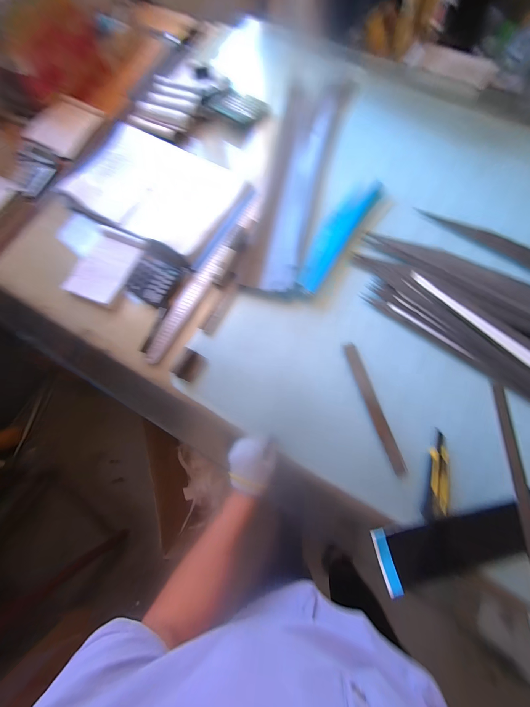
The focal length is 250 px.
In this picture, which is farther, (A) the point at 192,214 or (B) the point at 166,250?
(A) the point at 192,214

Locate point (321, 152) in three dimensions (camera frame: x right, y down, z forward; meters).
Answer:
(0.164, -0.581, 0.718)

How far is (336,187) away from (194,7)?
177.4 cm

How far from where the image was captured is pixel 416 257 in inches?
24.72

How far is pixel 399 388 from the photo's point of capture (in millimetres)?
581

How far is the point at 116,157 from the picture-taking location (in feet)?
2.475

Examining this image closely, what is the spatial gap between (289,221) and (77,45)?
1.030 metres

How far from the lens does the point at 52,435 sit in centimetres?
134.3

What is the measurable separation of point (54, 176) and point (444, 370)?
124.0cm

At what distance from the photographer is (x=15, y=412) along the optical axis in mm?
1284

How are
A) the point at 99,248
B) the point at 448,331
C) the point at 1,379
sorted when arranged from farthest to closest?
1. the point at 1,379
2. the point at 99,248
3. the point at 448,331

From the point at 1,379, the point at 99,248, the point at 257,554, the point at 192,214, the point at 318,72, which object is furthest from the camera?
the point at 1,379

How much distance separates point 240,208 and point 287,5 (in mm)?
1875

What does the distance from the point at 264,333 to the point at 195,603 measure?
492 mm

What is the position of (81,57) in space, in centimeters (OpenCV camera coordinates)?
(-64.8, -104.5, 87.7)

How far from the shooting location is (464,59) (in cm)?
146.6

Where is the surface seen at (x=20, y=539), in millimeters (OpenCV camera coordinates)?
(-1217, 927, 1236)

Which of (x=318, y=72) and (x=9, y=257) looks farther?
(x=318, y=72)

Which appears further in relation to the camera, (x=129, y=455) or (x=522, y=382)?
(x=129, y=455)

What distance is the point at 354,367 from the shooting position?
1.891 ft

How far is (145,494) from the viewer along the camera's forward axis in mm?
1286

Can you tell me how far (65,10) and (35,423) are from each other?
1.735 meters

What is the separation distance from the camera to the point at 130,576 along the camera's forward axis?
121.9 cm
